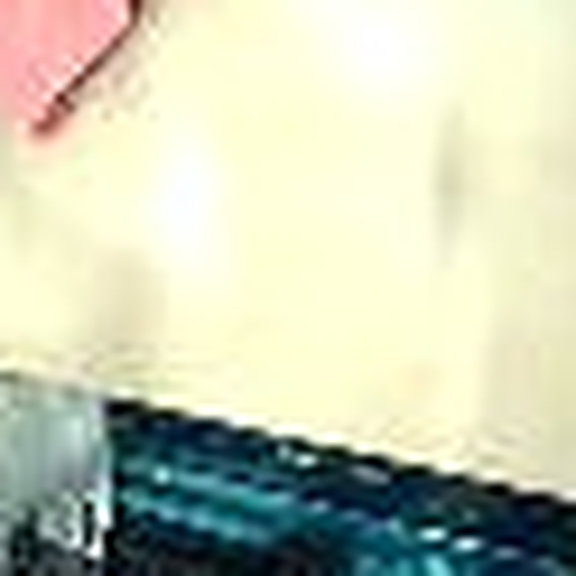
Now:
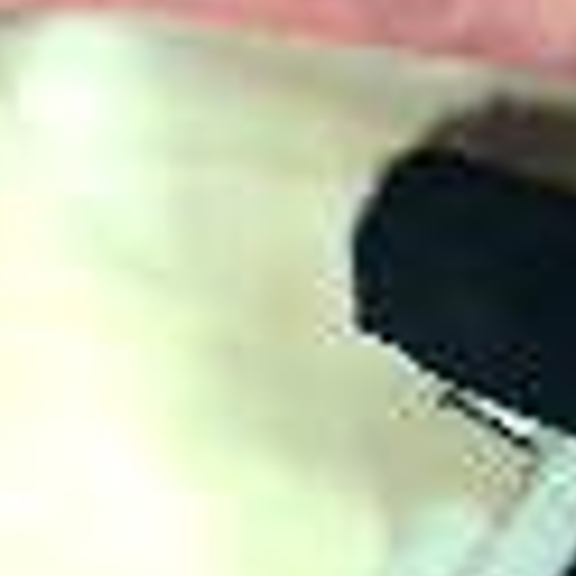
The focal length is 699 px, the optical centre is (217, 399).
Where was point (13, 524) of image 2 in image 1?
[546, 76]
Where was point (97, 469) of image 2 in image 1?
out of view
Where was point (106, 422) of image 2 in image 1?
out of view
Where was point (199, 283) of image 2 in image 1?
out of view
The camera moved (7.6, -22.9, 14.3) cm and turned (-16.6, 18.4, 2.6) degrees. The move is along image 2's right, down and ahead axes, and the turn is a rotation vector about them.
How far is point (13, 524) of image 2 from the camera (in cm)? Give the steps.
In image 1: (546, 76)
Lens distortion: too large to triangulate
Estimated depth ≈ 9.5 cm
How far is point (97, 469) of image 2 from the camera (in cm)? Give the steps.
In image 1: out of view, so can't triangulate
Estimated depth ≈ 8.5 cm
